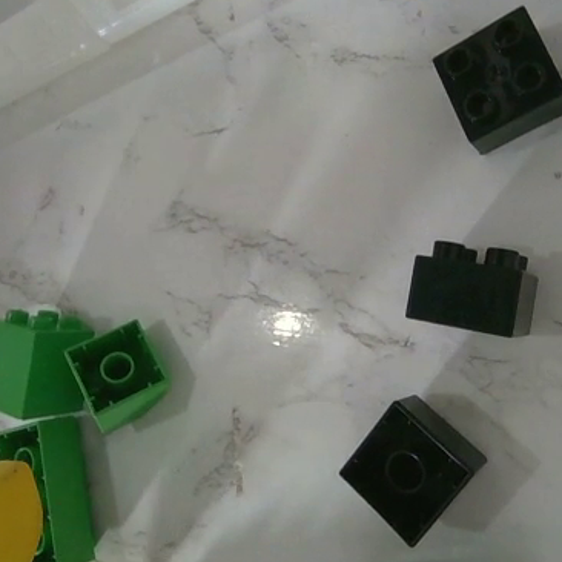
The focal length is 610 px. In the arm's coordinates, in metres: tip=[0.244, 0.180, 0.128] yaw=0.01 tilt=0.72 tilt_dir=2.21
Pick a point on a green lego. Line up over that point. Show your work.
Green lego: at (46, 444)
Where the gripper would land: (501, 418)
Gap right in the image ≈ -0.188 m
Gap up in the image ≈ -0.020 m
Image right, in the arm's axes = (cos(yaw), sin(yaw)) = (cos(0.01), sin(0.01)) = (1.000, 0.010)
Image up, in the arm's axes = (-sin(yaw), cos(yaw)) = (-0.010, 1.000)
Move = gap right × image right + gap up × image up = -0.188 × (1.000, 0.010) + (-0.020) × (-0.010, 1.000) = (-0.188, -0.022) m
Goal = tip + move = (0.244, 0.180) + (-0.188, -0.022) = (0.056, 0.158) m
Distance to move = √((-0.188)² + (-0.022)²) = 0.189 m
Already lined up (within 0.02 m)? 0.189 ≥ 0.02, so no
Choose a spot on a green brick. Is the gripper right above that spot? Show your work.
Green brick: at (26, 378)
Where the gripper would land: (501, 418)
Gap right in the image ≈ -0.188 m
Gap up in the image ≈ 0.009 m
Image right, in the arm's axes = (cos(yaw), sin(yaw)) = (cos(0.01), sin(0.01)) = (1.000, 0.010)
Image up, in the arm's axes = (-sin(yaw), cos(yaw)) = (-0.010, 1.000)
Move = gap right × image right + gap up × image up = -0.188 × (1.000, 0.010) + 0.009 × (-0.010, 1.000) = (-0.188, 0.007) m
Goal = tip + move = (0.244, 0.180) + (-0.188, 0.007) = (0.056, 0.187) m
Distance to move = √((-0.188)² + 0.007²) = 0.188 m
Lined up (within 0.02 m)? 0.188 ≥ 0.02, so no
